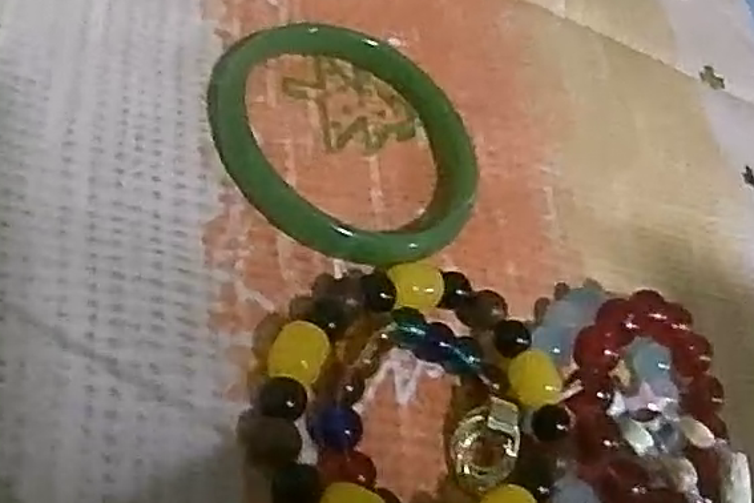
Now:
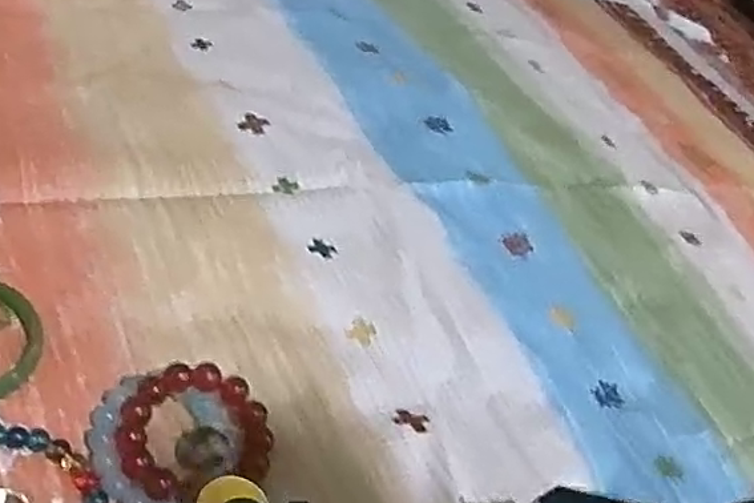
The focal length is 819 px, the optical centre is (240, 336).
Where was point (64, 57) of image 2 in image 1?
out of view
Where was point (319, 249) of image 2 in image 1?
[750, 179]
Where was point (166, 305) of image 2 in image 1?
[604, 184]
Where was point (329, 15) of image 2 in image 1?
out of view
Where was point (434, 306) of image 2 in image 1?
out of view
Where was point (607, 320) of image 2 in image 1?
out of view
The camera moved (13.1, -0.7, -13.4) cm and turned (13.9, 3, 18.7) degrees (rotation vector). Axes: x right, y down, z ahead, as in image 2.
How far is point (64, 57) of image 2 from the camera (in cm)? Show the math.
Match in image 1: out of view, so can't triangulate
Estimated depth ~ 52.6 cm
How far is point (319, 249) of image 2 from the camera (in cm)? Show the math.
Match in image 1: (750, 179)
Lens distortion: too large to triangulate
Estimated depth ~ 44.6 cm
